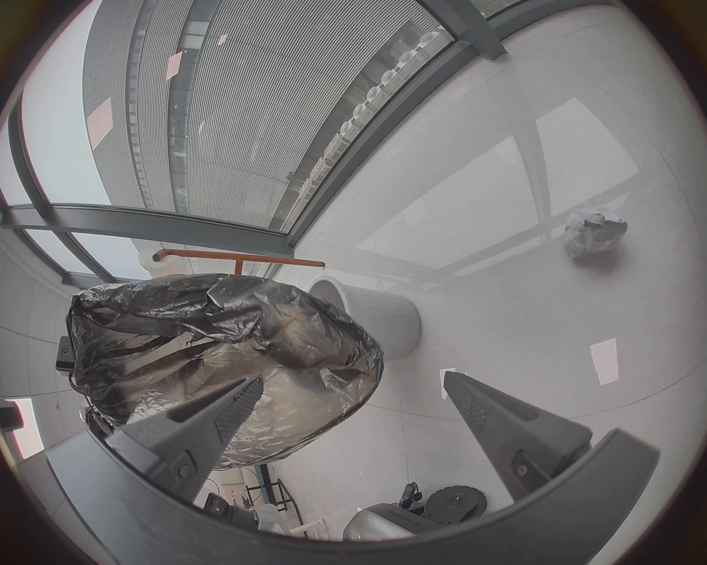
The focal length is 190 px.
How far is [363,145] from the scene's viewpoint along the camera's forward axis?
0.651 meters
